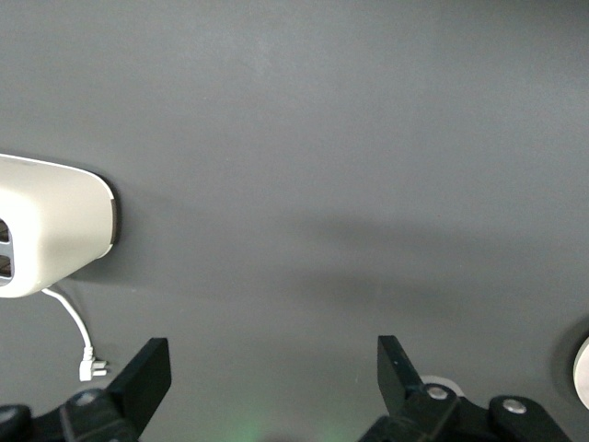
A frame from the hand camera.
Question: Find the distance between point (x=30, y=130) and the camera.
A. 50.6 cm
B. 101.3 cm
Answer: A

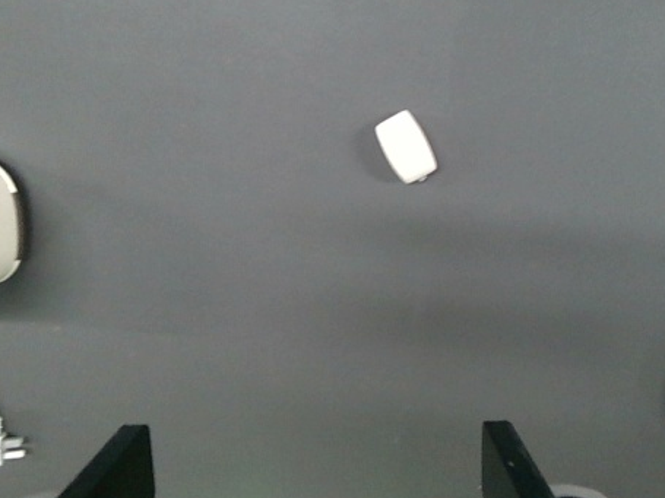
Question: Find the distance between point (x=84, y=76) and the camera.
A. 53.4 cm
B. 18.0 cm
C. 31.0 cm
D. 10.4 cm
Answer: A

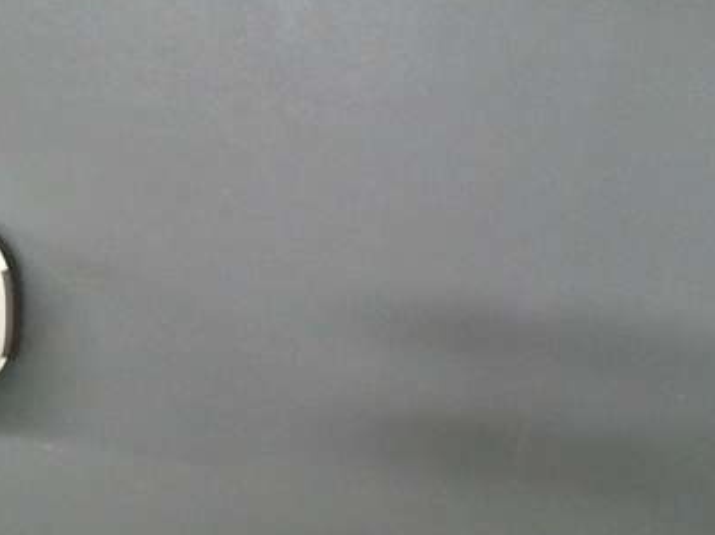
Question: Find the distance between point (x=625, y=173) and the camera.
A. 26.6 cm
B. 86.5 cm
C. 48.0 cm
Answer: C

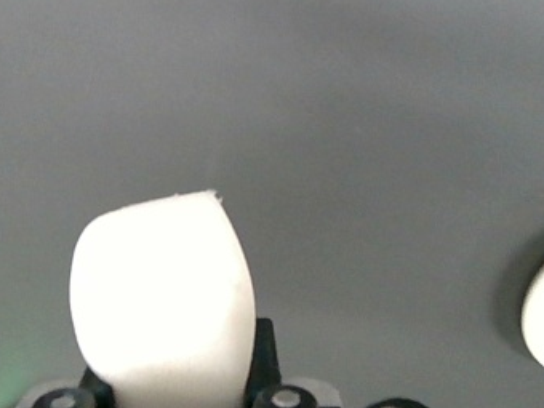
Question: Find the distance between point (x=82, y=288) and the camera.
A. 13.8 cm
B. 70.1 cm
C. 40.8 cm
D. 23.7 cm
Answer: A

